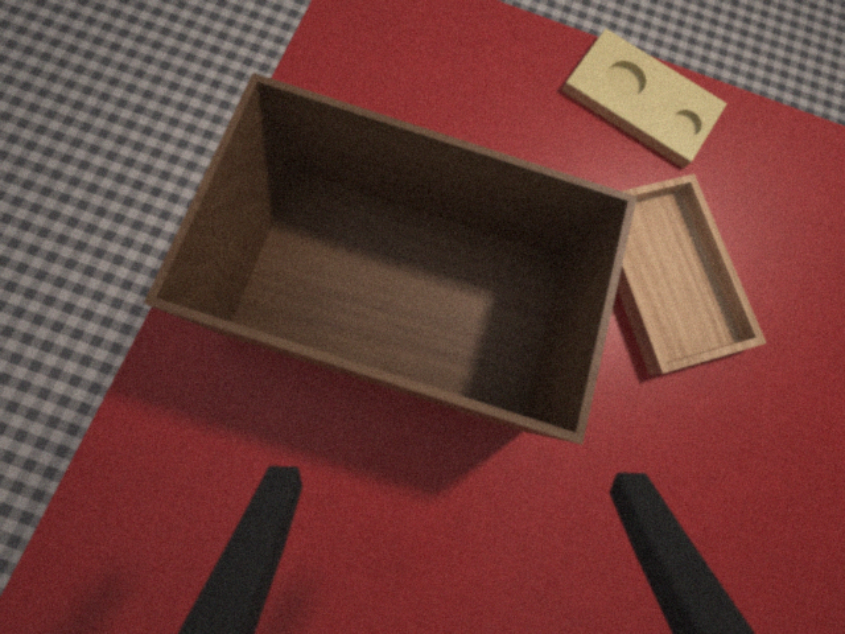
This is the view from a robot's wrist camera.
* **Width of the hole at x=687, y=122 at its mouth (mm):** 22 mm
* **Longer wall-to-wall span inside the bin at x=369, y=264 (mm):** 197 mm
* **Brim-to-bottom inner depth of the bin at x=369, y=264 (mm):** 84 mm
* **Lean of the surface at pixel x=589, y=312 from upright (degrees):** 0°
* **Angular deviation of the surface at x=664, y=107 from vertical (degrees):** 90°
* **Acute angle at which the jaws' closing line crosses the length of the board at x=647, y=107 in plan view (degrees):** 34°
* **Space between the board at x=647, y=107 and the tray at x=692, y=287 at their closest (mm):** 14 mm
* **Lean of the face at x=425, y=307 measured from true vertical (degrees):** 90°
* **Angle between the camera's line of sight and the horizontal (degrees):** 78°
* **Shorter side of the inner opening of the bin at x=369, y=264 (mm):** 118 mm
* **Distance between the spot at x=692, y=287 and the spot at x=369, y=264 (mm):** 227 mm
